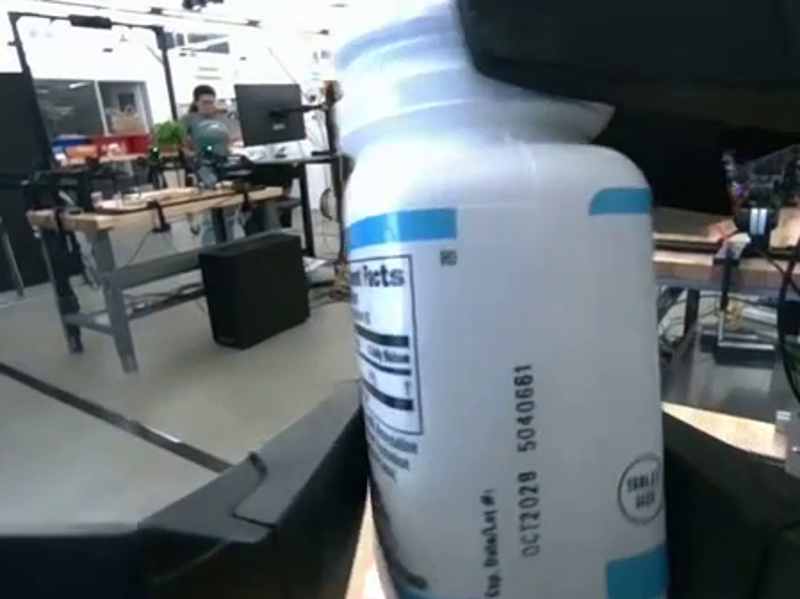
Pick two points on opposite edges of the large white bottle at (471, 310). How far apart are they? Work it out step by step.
Actual size ≈ 3.9 cm
Edge pixels: (354, 317), (655, 300)
Size in the image = √((655 − 354)² + (317 − 300)²) = 301 px
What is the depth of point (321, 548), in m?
0.072
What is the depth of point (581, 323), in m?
0.068
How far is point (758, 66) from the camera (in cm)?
6.5
